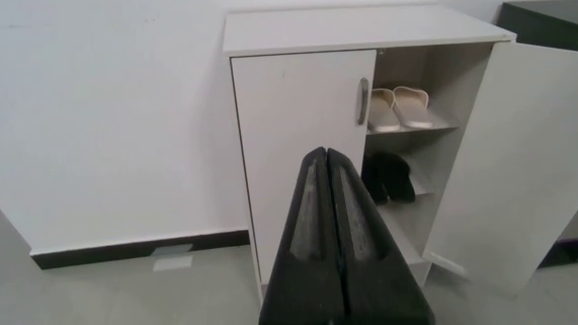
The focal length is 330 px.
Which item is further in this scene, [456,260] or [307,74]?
[456,260]

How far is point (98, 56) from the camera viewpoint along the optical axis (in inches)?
35.73

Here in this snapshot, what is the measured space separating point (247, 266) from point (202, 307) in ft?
0.708

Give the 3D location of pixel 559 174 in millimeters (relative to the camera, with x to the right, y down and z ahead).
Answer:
(583, 26, 690)

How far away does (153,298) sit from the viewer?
3.990 feet

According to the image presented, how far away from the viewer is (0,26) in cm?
83.7

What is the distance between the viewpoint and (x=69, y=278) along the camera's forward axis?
128.4 centimetres

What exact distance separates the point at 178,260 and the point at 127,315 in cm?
25.5

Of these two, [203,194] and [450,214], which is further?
[203,194]

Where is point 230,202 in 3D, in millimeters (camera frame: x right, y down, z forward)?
(-232, 161, 1319)

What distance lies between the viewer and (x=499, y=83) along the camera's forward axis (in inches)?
27.37

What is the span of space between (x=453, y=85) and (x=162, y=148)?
900 mm

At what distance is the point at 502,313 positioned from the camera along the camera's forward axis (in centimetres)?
113.7

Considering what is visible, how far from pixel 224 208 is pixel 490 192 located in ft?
3.051

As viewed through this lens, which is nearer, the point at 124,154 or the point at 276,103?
the point at 276,103

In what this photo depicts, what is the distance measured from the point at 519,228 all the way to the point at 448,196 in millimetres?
181

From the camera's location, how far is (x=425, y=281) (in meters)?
1.227

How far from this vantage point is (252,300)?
119.9 centimetres

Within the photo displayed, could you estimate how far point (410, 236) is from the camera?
1.107 m

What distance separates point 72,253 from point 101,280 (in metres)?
0.165

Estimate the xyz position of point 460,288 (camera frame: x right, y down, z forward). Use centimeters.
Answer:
(64.8, 47.6, 121.6)
